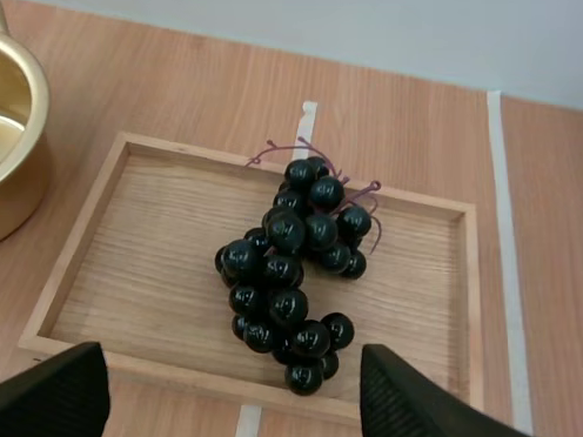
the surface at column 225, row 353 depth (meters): 0.265
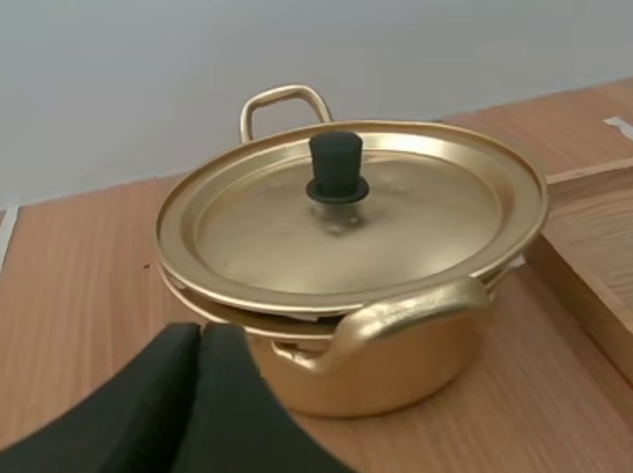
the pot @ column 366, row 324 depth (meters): 0.199
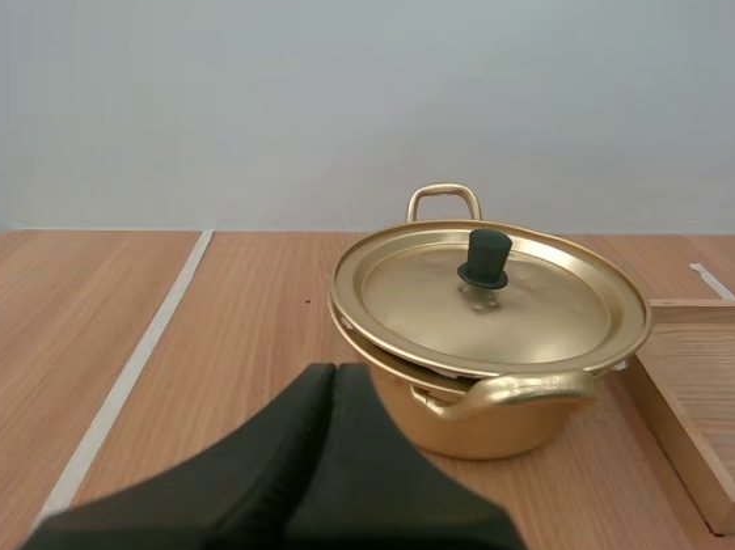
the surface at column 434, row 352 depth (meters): 0.224
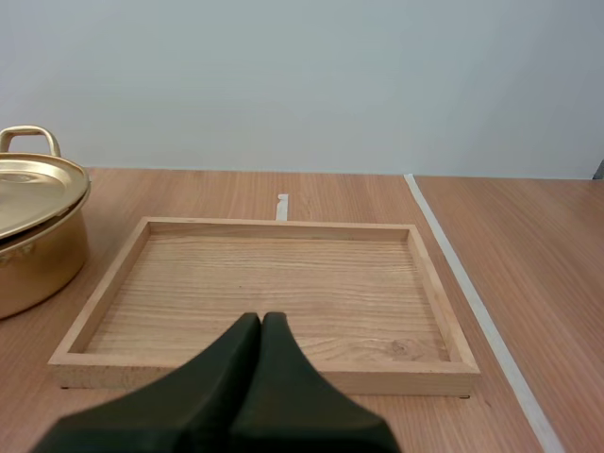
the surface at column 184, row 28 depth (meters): 0.381
